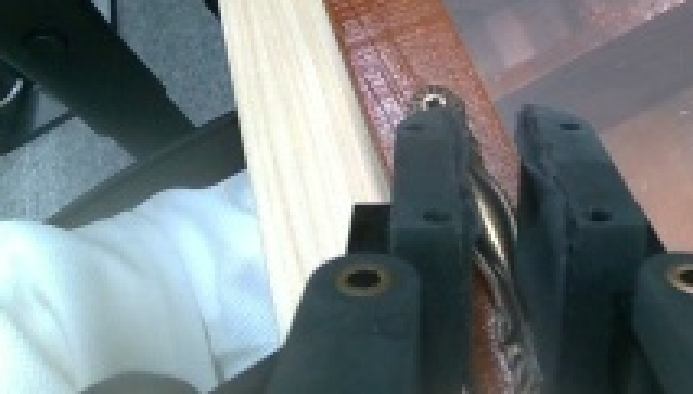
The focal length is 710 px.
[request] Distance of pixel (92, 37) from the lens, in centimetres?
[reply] 46.9 centimetres
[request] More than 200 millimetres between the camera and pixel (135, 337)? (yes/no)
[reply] yes
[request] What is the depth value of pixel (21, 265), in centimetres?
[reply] 36.3 centimetres
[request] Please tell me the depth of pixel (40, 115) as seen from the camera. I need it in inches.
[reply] 61.6 inches
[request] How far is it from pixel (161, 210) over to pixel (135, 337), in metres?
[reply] 0.087 metres
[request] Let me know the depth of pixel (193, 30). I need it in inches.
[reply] 57.2 inches
